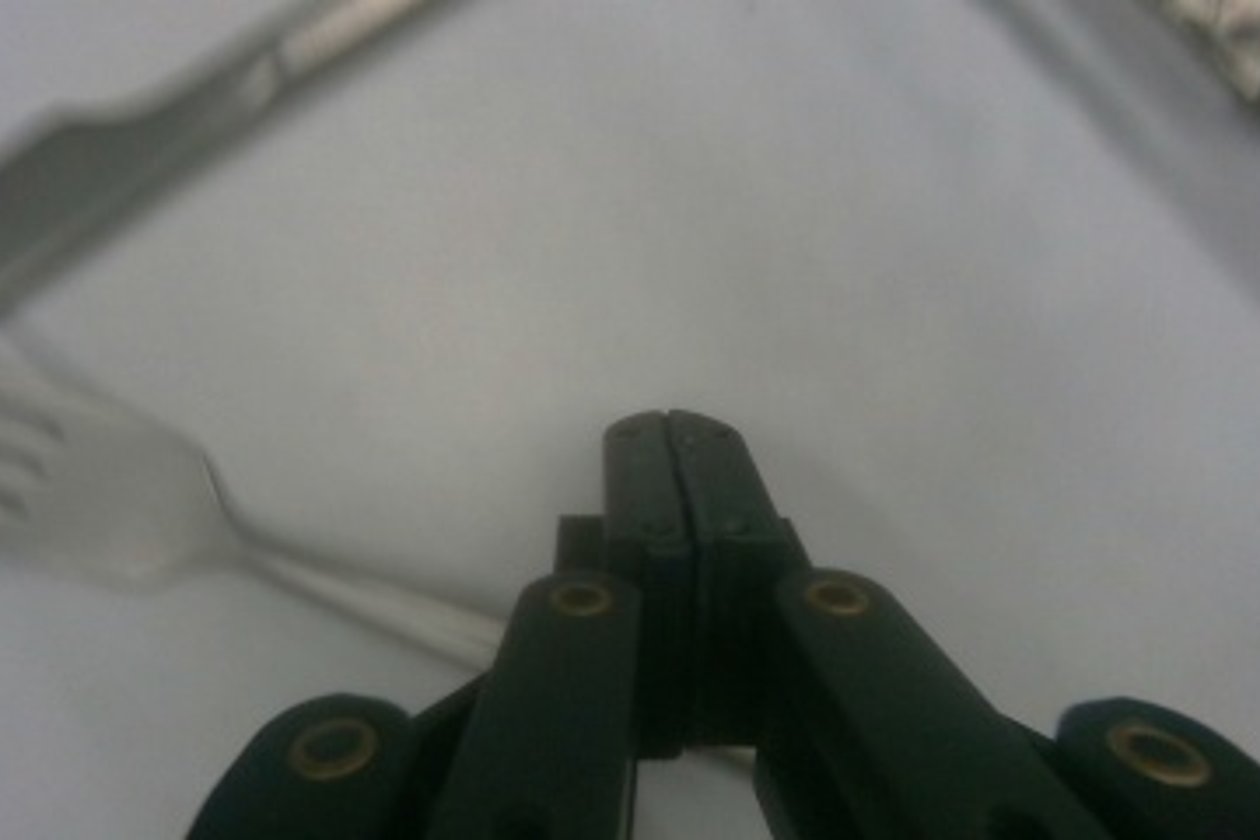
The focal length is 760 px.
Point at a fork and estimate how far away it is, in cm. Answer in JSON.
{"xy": [1, 456], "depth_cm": 11.4}
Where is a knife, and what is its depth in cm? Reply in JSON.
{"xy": [61, 190], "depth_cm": 12.2}
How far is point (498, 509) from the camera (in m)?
0.117
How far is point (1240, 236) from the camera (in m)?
0.129
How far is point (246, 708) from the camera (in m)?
0.110
